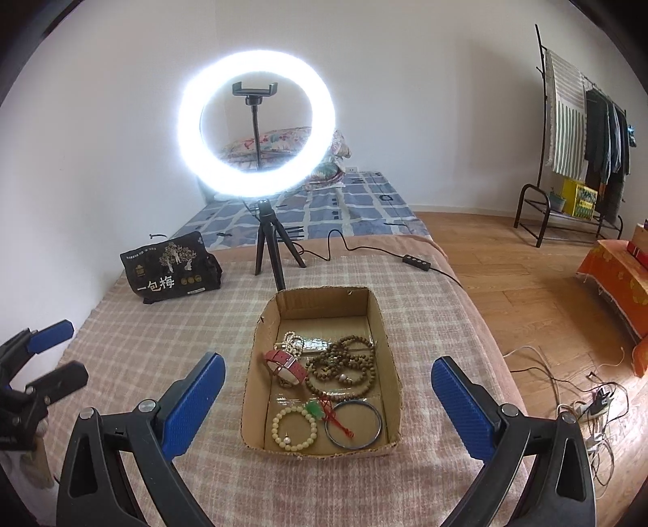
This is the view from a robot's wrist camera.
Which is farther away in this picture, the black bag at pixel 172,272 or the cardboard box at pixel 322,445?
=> black bag
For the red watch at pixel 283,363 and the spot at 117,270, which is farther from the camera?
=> spot at 117,270
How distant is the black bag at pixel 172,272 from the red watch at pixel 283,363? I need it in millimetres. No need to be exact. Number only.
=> 382
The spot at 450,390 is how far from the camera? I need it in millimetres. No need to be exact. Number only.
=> 86
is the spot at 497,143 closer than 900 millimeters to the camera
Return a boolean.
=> false
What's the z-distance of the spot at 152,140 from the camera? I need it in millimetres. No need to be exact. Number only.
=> 711
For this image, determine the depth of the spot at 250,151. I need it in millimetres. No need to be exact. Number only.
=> 1057
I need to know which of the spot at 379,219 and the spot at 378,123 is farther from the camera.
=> spot at 378,123
